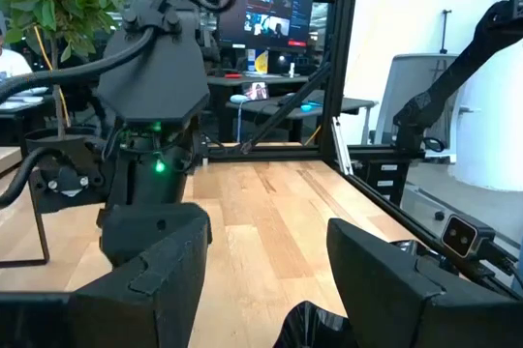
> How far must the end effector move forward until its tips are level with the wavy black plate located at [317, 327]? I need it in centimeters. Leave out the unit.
10.8
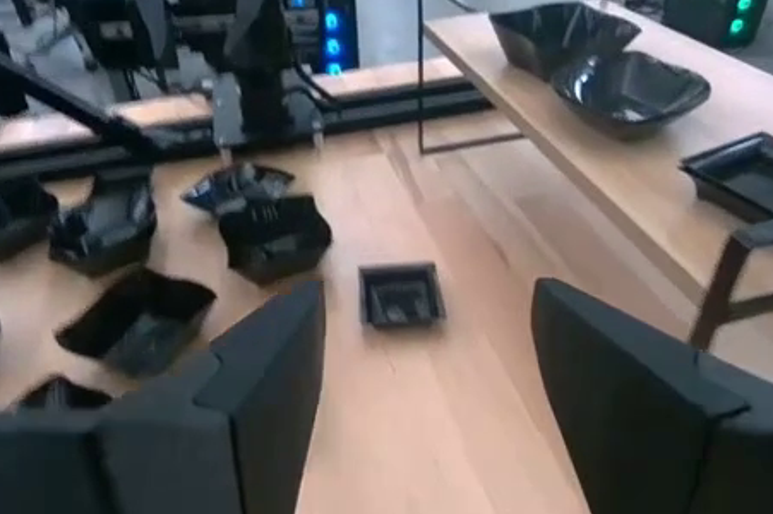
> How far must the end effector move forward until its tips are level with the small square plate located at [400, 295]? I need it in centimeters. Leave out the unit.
29.6
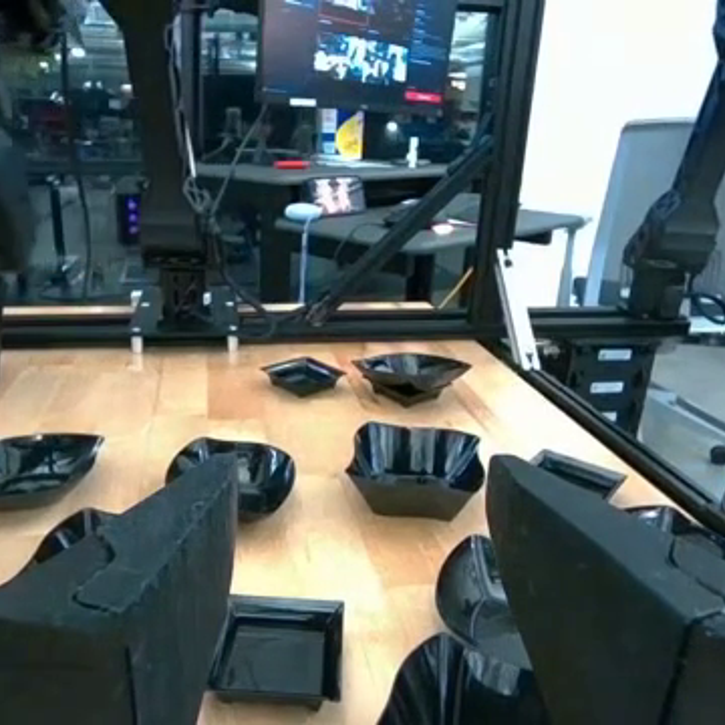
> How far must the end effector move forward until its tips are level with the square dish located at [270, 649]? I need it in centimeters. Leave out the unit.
15.3
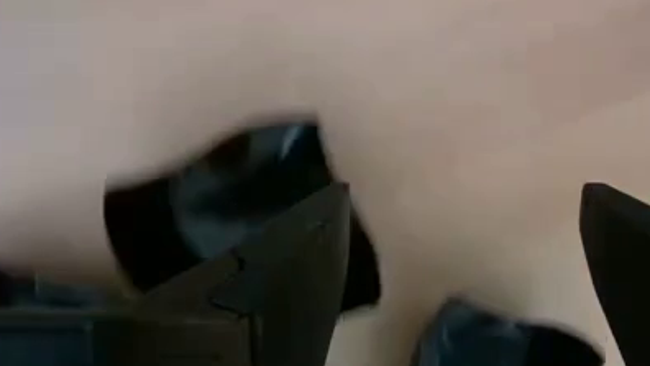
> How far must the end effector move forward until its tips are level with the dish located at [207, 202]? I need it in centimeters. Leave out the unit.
9.6
